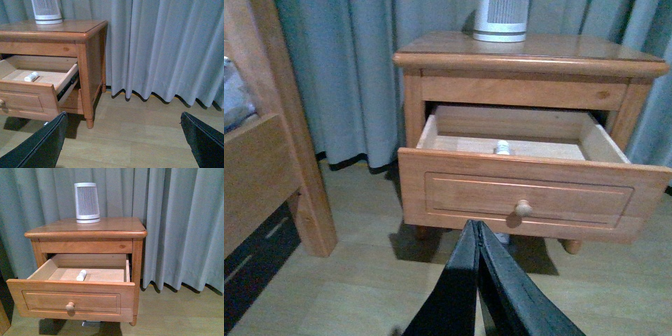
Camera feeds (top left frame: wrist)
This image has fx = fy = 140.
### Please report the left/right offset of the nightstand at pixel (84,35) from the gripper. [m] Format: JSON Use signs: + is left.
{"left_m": 0.103}

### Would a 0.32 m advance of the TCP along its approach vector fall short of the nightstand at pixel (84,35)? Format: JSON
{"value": true}

